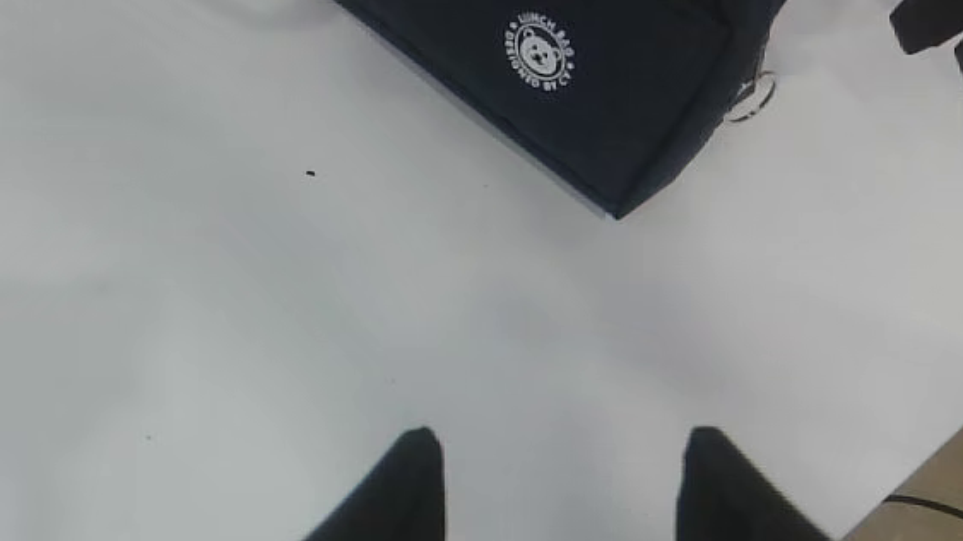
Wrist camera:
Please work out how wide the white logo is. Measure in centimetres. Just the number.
3.4
